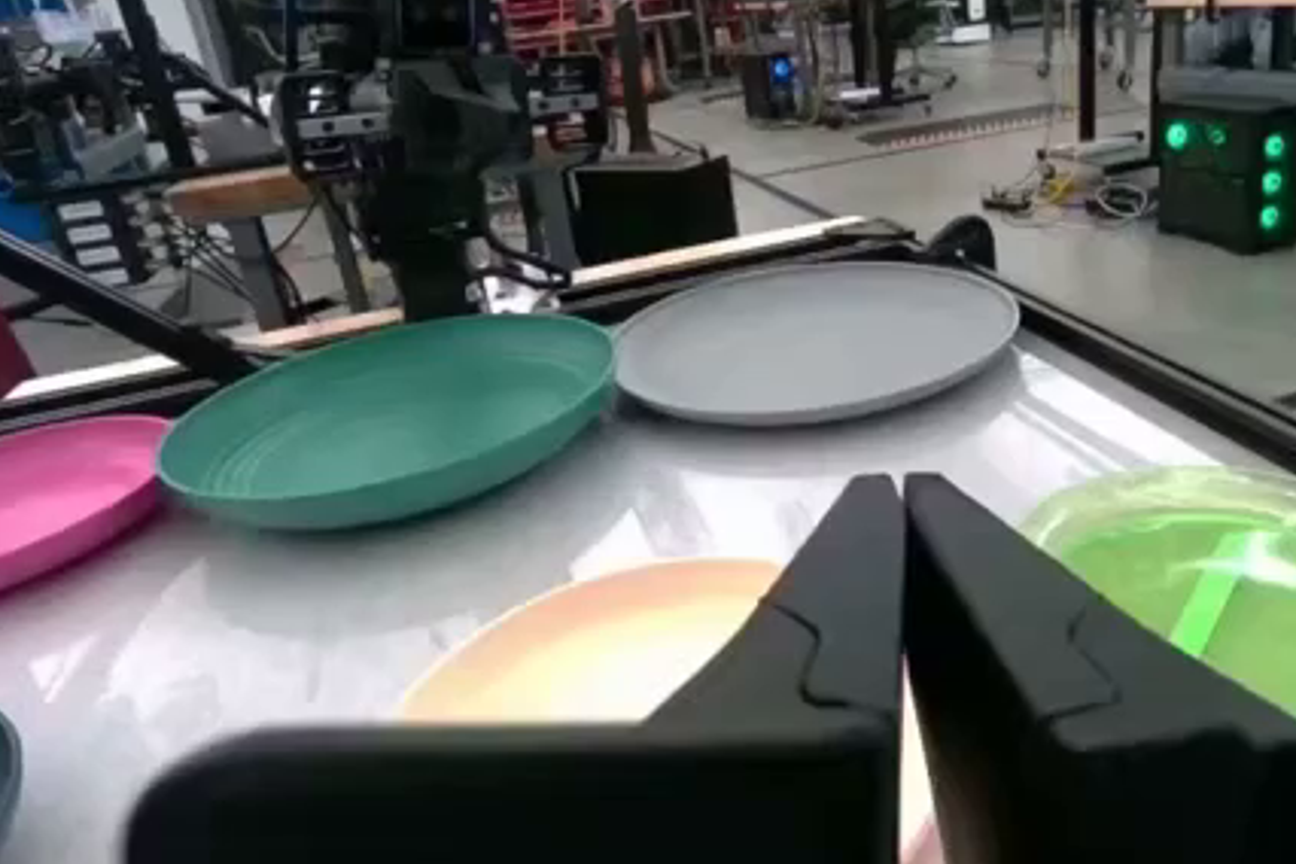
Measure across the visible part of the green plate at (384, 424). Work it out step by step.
True span: about 24.4 cm
Edges: (172, 487), (611, 362)
Apparent span = sqrt((611 - 172)^2 + (487 - 362)^2) = 456 px
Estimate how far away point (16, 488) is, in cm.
58.7
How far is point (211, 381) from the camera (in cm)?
69.6
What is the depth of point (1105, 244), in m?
3.780
